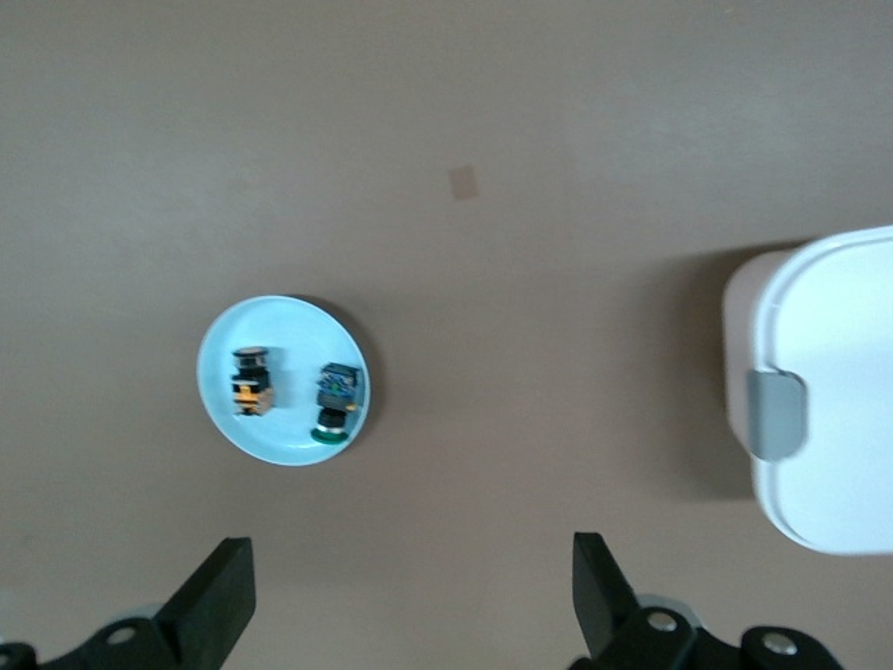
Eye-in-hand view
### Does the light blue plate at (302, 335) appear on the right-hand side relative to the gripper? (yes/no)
no

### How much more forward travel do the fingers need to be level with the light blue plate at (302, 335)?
40.3 cm forward.

